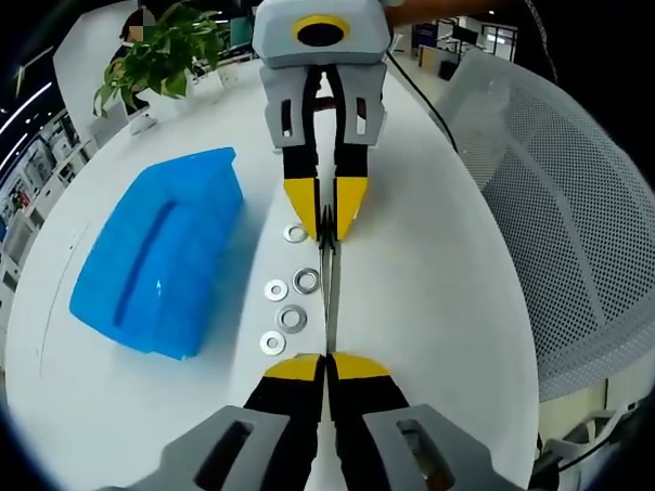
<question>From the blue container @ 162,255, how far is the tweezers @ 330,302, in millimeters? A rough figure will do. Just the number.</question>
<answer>159</answer>
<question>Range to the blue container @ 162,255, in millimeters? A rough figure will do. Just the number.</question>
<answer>171</answer>
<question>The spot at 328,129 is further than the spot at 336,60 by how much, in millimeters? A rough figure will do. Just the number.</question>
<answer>179</answer>
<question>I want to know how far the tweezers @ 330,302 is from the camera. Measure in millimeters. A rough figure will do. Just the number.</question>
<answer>144</answer>
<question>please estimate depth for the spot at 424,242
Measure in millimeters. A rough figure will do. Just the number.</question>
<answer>167</answer>
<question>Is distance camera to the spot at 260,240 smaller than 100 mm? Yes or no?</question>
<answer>No.</answer>
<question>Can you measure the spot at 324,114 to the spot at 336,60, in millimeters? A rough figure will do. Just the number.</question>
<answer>235</answer>
